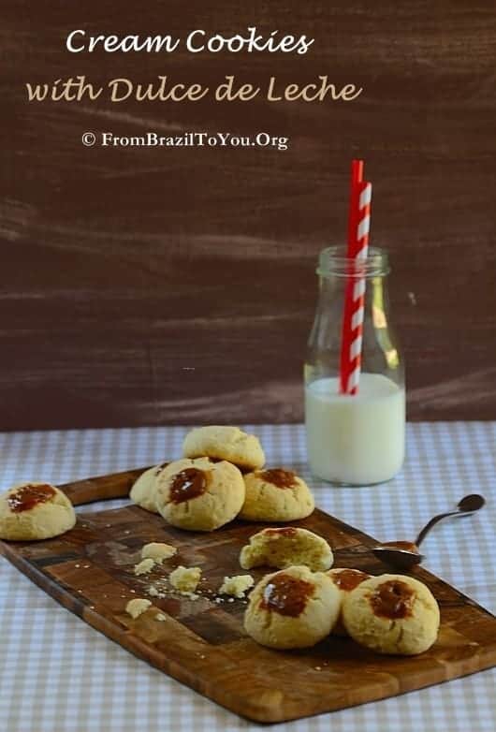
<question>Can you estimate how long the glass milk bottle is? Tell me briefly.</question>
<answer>Roughly 14.2 cm at its longest.</answer>
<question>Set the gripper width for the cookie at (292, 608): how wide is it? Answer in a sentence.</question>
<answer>My estimate is 4.9 cm.</answer>
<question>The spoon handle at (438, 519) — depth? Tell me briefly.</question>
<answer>Roughly 112.7 cm.</answer>
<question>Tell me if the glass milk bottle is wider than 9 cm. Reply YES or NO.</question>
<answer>NO</answer>
